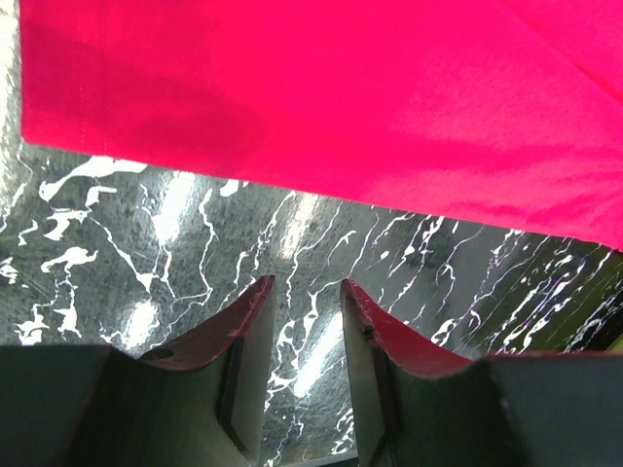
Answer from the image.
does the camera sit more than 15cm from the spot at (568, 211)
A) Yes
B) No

A

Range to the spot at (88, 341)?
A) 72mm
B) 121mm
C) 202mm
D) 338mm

C

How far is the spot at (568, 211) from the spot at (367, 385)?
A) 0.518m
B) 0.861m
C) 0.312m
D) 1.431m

C

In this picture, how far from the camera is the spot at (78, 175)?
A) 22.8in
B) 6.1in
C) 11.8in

B

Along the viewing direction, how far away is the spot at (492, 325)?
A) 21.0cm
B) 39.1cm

B

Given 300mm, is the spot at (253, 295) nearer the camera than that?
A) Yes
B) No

A

